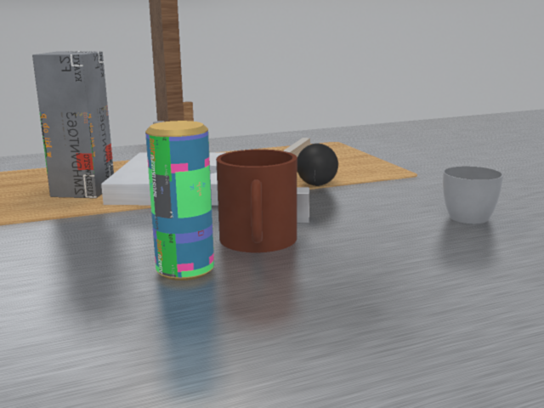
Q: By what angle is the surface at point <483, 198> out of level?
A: 82°.
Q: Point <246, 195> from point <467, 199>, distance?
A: 246 millimeters.
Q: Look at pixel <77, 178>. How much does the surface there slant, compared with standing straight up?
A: 0°.
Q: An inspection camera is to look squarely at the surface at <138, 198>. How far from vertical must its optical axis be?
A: 90°.
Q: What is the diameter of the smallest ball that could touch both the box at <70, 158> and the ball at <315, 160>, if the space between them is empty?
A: 248 millimeters.
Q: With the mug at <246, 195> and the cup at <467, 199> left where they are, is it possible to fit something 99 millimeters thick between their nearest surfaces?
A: Yes.
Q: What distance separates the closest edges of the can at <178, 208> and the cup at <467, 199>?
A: 276 millimeters.
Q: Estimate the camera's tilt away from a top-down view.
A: 73°.
